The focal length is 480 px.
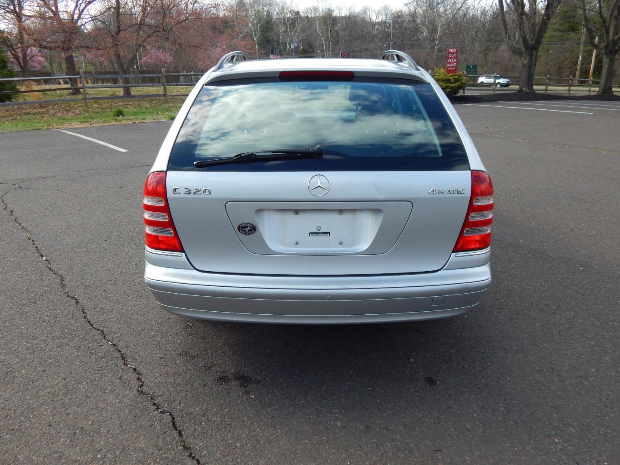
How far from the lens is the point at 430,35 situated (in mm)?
61906

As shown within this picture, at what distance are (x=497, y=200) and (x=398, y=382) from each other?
414cm

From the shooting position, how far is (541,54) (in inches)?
2137

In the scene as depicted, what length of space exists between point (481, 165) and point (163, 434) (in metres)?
2.08

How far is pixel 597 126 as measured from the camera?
45.1ft

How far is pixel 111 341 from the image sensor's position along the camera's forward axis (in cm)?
303

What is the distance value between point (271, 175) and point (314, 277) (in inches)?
21.9

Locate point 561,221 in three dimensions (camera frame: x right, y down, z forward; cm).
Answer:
(279, -12, 528)

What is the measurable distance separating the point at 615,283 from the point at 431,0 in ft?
52.5

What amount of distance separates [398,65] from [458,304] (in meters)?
1.61

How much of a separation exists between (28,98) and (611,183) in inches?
817

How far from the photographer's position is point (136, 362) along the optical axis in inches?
111

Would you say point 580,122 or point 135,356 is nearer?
point 135,356

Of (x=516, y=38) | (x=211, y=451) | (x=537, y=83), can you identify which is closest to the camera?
(x=211, y=451)

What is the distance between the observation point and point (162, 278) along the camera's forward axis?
8.22 feet

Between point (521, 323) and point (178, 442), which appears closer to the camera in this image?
point (178, 442)

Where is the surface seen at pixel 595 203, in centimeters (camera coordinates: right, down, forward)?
(354, -36, 591)

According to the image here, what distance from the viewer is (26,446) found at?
218cm

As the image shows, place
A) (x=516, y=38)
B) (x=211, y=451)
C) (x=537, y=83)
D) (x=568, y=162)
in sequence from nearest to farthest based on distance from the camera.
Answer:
(x=211, y=451) < (x=568, y=162) < (x=516, y=38) < (x=537, y=83)

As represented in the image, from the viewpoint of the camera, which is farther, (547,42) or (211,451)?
(547,42)

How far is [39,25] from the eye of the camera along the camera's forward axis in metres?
22.6

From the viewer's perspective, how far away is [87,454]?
2.15 m

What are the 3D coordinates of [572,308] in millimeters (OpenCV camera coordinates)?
(1896, 551, 3432)
